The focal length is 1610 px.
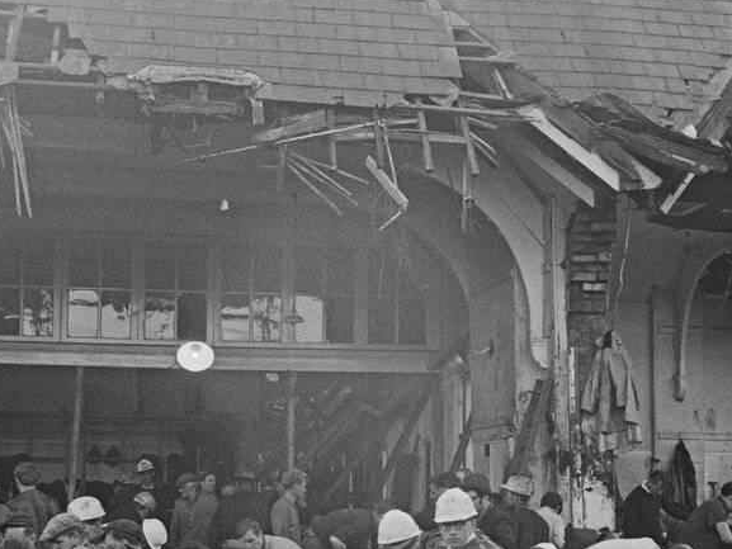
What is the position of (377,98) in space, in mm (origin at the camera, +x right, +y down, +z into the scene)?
(93, -1448, 13329)

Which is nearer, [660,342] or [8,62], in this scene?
[8,62]

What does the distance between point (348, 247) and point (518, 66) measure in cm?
307

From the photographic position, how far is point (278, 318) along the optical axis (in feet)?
53.6

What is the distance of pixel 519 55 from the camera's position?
16183mm

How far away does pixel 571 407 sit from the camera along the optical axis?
46.2 ft

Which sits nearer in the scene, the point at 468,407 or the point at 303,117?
the point at 303,117

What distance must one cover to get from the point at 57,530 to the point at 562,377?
5.65 meters

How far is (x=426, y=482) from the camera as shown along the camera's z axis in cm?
1737

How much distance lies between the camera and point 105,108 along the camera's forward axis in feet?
42.5

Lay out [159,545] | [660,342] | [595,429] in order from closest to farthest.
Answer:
[159,545] < [595,429] < [660,342]

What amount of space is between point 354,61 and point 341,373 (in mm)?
4707

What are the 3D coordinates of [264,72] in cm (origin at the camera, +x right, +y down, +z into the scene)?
(-85, -168, 1355)

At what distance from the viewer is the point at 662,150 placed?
44.6 feet

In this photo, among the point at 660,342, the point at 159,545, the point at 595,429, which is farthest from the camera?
the point at 660,342

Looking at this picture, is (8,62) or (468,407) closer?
(8,62)

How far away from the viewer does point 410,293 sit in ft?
54.7

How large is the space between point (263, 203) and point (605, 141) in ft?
12.7

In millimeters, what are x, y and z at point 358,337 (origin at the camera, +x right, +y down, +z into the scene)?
(-78, 648, 16409)

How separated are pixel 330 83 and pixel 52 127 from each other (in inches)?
95.1

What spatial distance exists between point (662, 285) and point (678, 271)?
22cm

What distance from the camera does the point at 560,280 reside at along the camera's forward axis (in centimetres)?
1444

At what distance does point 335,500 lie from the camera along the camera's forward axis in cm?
1863
